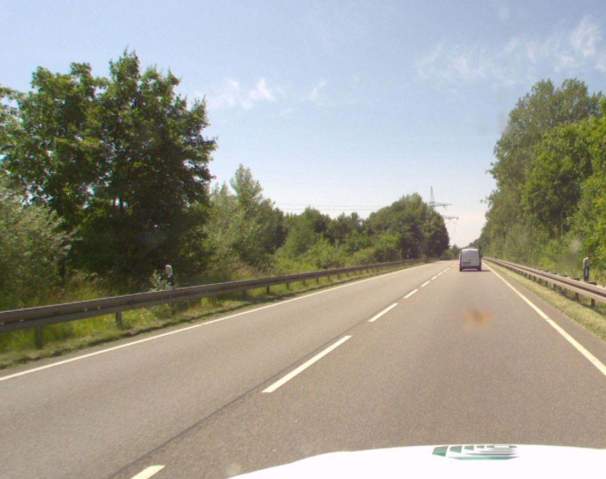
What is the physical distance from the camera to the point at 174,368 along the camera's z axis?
800 cm

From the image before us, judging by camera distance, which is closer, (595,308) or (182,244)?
(595,308)

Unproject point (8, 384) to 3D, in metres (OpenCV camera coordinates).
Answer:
(-3.34, 1.76, 7.75)

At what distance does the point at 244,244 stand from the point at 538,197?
20.4 metres

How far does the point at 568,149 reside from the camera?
3367 centimetres

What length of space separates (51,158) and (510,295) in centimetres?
1466

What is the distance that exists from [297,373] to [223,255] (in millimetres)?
20895

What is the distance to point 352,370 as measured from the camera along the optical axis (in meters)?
6.88

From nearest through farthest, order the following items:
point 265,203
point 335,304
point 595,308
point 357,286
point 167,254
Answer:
point 595,308 < point 335,304 < point 167,254 < point 357,286 < point 265,203

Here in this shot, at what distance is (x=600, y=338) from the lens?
7665 millimetres

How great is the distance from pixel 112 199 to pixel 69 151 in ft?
9.49

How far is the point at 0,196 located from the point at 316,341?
10183mm

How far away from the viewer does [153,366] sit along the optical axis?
27.2ft

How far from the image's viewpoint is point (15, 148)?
845 inches

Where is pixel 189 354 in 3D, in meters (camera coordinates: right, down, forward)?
(-1.58, 1.75, 8.95)

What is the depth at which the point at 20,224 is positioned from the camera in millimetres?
16422

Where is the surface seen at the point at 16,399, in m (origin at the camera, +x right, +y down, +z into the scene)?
(-2.88, 1.72, 6.85)

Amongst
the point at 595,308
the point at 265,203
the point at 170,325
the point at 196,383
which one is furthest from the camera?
the point at 265,203

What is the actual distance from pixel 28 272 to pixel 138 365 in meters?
9.62

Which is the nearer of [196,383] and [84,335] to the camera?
[196,383]

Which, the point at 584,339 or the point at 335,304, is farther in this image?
the point at 335,304

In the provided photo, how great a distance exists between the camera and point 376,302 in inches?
635

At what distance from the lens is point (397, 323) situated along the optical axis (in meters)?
11.1
